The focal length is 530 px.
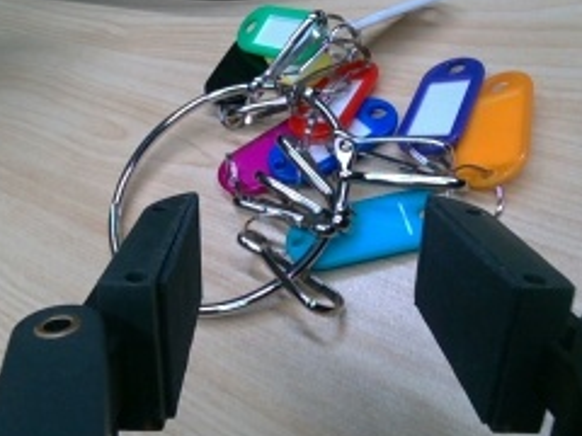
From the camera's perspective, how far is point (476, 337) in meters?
0.08

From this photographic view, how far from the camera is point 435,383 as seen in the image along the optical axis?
0.423 ft

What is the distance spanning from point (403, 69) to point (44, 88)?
0.560 ft

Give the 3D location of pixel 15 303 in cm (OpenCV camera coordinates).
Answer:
(-9.2, 2.9, 17.2)

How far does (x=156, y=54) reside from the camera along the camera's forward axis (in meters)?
0.25

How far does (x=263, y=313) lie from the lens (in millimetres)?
150

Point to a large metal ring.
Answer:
(156,156)

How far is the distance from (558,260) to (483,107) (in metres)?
0.06

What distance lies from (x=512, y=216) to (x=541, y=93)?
5.2cm

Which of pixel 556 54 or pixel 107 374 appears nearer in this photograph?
pixel 107 374

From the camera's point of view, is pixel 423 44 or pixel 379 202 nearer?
pixel 379 202

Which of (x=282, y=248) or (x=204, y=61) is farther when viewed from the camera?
(x=204, y=61)

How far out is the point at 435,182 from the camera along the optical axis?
6.07 inches

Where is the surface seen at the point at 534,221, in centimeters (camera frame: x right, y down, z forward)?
(6.8, 0.1, 14.9)

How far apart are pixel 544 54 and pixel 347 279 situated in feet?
0.36

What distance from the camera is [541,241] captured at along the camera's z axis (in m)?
0.15

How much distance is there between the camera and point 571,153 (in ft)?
0.53

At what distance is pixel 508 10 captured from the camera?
0.679 ft
